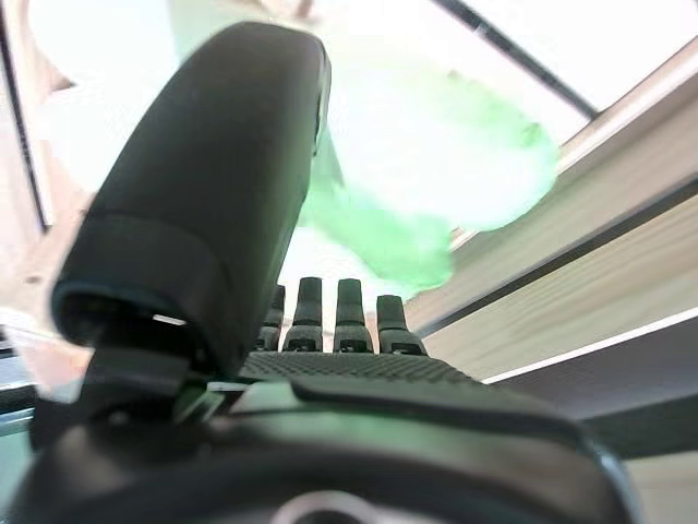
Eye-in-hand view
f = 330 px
Operator: camera to the surface at (384, 28) distance pls
Measure in meters. Number only.
Robot: 0.197
Operator: distance from camera to the surface at (377, 31) (meters)? Number only.
Robot: 0.197
Operator: I need to know which of the surface at (433, 51) and the surface at (438, 272) is farther from the camera.
Robot: surface at (438, 272)
